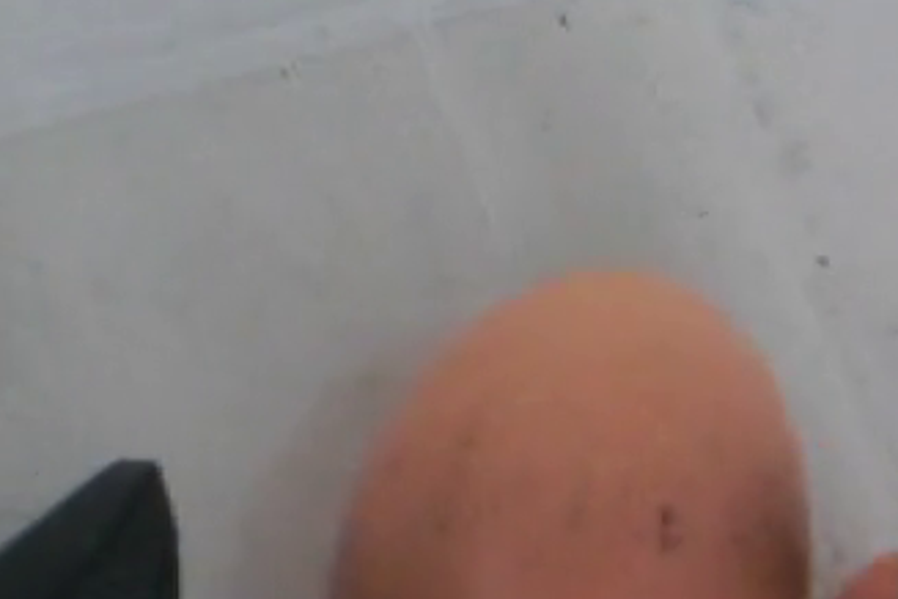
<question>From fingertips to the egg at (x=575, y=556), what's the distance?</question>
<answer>~1.1 cm</answer>
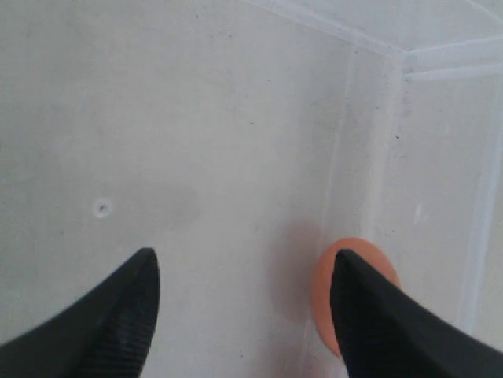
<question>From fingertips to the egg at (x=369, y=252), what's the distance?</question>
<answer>~8.4 cm</answer>
